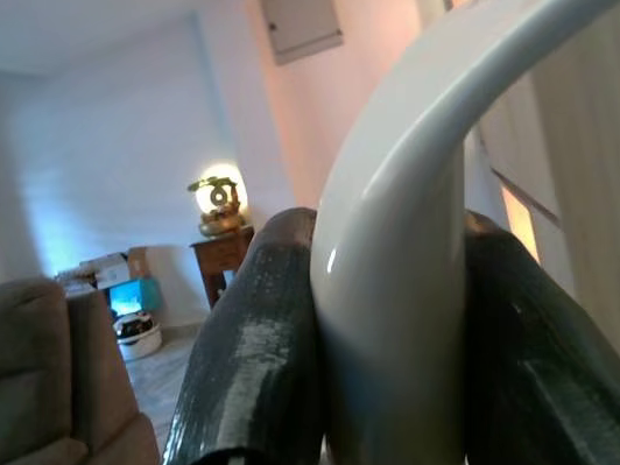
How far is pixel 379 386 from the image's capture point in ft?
0.21

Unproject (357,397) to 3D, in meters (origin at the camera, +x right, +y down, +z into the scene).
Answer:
(0.006, 0.022, 0.065)

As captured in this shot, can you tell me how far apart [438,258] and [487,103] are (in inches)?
0.80

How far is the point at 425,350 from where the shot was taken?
6.2 centimetres

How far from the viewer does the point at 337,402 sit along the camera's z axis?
6.6 cm

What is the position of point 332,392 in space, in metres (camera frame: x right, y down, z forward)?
(0.003, 0.022, 0.066)

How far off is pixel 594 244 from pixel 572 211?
0.226 ft

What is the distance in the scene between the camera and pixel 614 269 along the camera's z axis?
33.52 inches

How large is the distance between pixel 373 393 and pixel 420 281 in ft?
0.06

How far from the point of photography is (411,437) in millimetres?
67

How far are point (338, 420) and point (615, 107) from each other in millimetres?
909

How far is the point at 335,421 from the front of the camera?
0.223 feet

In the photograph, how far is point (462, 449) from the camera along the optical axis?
0.07 meters

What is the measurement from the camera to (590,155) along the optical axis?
0.81 metres

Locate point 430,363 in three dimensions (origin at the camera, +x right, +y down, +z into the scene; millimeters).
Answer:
(16, 17, 63)

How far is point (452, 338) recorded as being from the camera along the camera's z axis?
0.208 feet
